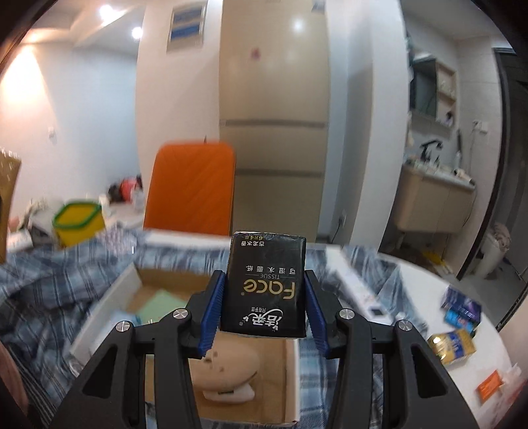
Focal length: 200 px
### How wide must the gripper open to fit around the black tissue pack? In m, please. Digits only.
0.043

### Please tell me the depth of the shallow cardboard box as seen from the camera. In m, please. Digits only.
0.160

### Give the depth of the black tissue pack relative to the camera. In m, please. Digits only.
0.102

